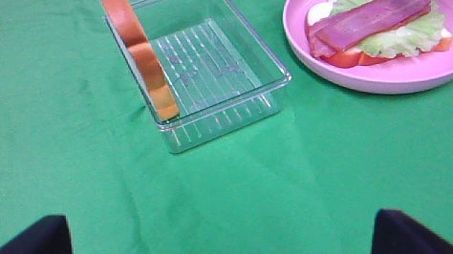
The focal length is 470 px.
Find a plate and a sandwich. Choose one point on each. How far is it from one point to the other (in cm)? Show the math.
Plate: at (426, 71), depth ≈ 48.5 cm
Sandwich: at (379, 22), depth ≈ 48.2 cm
Offset in the image plane ≈ 6.9 cm
Depth offset = 48.5 − 48.2 = 0.3 cm
Straight-line distance = √(offset in the image plane² + depth offset²) = √(6.9² + 0.3²) = 6.9 cm
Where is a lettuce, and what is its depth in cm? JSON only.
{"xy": [416, 37], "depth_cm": 48.7}
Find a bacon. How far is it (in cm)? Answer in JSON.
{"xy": [339, 31], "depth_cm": 48.9}
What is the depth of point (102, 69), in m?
0.53
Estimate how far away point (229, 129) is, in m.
0.46
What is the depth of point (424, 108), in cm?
45.7
